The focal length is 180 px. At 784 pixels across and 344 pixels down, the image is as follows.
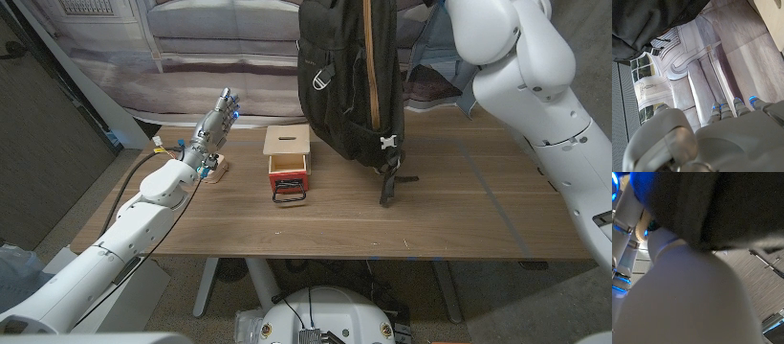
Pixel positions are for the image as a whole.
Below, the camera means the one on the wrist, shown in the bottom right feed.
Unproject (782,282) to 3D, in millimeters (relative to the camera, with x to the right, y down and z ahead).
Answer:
(702, 227, 2027)

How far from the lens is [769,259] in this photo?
2.10 meters

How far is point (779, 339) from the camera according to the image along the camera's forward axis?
1.98 meters

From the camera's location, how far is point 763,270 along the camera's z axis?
2105mm

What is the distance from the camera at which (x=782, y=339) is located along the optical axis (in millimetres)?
1966

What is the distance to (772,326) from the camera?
201.8 centimetres

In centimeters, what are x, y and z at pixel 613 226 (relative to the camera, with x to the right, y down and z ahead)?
(-4.6, -1.7, 9.6)

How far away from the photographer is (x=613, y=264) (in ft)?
0.31

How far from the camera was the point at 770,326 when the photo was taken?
2.02m

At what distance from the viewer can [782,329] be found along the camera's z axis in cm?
198.1

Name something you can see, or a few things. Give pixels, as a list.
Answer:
- backpack (761,183)
